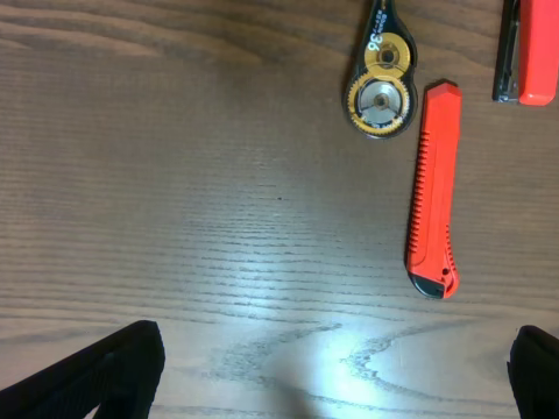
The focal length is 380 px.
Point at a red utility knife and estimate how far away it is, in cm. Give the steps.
Pixel: (431, 267)
Opposite edges: (432, 297), (436, 86)
Span in the image = √((436 - 432)² + (297 - 86)²) = 211 px
Real span ≈ 14.5 cm
Distance from the camera = focal length × real span / span in the image = 380 × 14.5 / 211 = 26.1 cm
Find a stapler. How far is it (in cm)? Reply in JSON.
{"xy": [530, 50], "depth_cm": 21.7}
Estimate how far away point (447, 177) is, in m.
0.257
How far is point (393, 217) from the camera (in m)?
0.271
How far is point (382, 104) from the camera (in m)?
0.242
